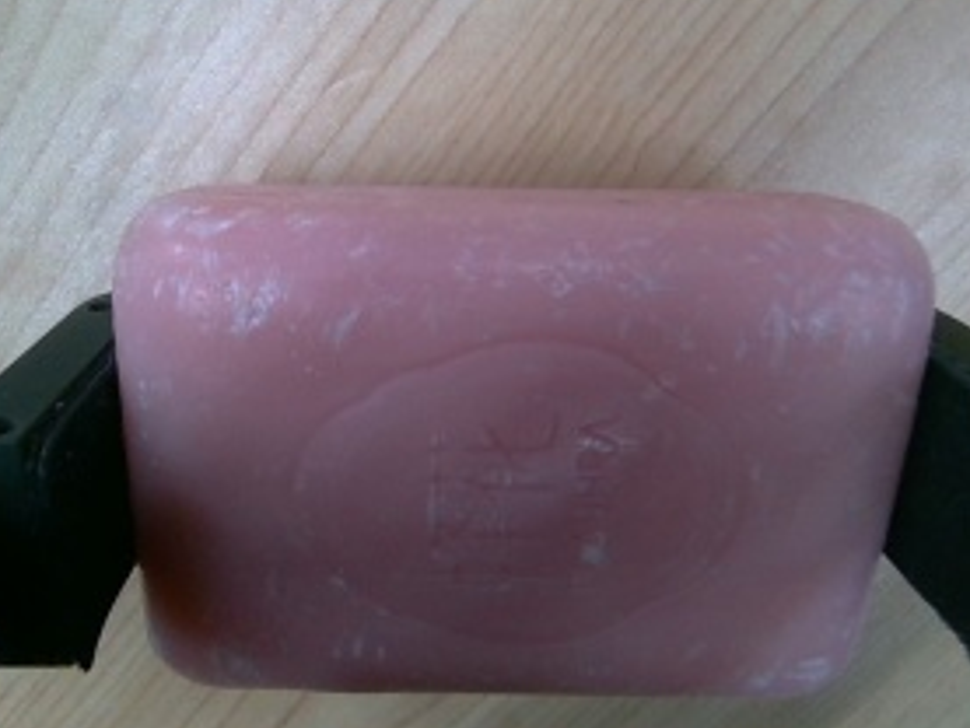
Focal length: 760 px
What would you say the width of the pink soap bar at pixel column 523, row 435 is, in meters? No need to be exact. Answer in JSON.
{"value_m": 0.05}
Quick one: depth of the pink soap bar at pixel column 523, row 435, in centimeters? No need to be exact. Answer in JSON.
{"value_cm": 7}
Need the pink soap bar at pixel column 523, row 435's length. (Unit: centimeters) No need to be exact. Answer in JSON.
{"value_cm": 8}
